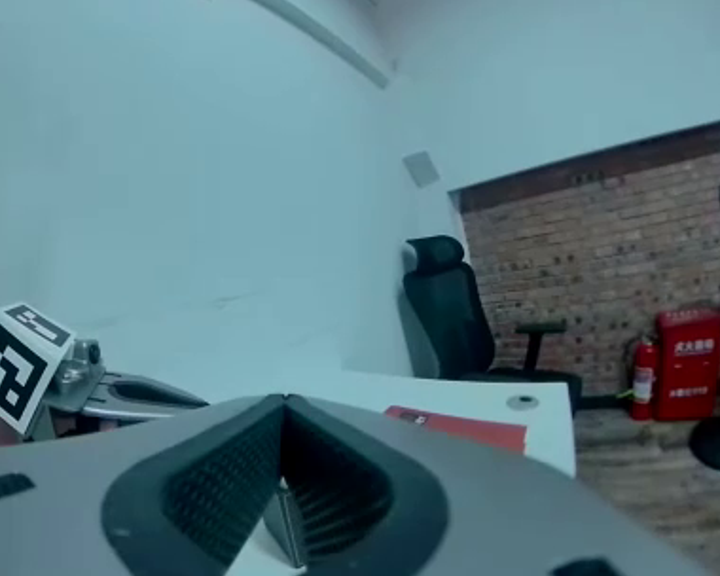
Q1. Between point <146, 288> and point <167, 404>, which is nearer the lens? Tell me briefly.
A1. Between point <167, 404> and point <146, 288>, the one more in the foreground is point <167, 404>.

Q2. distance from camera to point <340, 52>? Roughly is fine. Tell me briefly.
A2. The z-distance from the camera to point <340, 52> is 119 centimetres.

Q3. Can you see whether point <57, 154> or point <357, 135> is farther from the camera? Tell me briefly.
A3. Of point <57, 154> and point <357, 135>, the one sitting further away is point <357, 135>.

